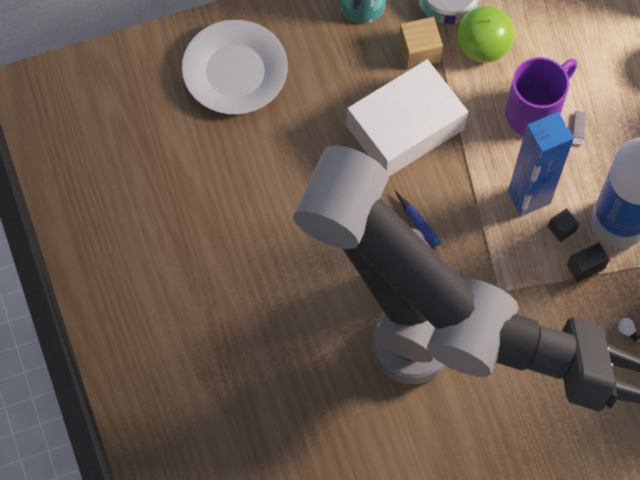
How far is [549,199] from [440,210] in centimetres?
14.6

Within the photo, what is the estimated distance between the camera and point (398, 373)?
2245 millimetres

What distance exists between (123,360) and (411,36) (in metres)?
0.59

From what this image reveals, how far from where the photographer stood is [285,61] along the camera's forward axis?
95.43 inches

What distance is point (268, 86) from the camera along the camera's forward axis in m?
2.42

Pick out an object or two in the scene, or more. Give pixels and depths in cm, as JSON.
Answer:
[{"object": "block", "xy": [588, 262], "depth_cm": 229.6}, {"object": "bulb", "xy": [628, 329], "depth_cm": 228.7}]

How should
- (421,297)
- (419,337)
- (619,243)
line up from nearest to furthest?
(421,297), (419,337), (619,243)

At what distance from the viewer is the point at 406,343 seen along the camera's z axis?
7.055 feet

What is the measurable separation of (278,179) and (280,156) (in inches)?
1.34

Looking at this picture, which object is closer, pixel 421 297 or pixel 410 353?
pixel 421 297

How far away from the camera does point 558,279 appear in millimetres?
2328

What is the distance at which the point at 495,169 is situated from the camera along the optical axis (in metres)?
2.38

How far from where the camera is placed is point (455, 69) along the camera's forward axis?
2.44 meters

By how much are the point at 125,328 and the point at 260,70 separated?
1.355 ft

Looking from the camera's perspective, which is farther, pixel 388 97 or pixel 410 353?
pixel 388 97

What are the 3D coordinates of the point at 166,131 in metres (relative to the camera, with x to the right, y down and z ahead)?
(-0.210, -0.148, 2.401)

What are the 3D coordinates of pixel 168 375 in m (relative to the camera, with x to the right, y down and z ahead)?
(-0.196, 0.175, 2.274)

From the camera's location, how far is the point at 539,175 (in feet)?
7.35
